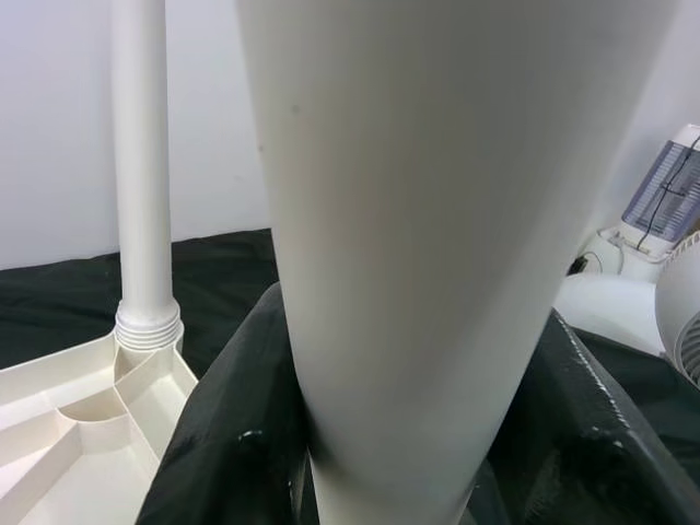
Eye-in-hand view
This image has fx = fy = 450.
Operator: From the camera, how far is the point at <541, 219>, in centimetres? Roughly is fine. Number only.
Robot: 5
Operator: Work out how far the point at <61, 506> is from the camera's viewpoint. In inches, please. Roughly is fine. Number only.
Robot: 12
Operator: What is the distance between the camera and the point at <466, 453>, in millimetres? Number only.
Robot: 64
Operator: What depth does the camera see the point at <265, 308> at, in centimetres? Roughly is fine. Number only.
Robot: 7
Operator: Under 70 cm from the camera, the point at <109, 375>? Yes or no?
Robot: Yes
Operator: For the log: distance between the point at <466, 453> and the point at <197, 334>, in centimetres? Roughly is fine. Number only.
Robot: 48
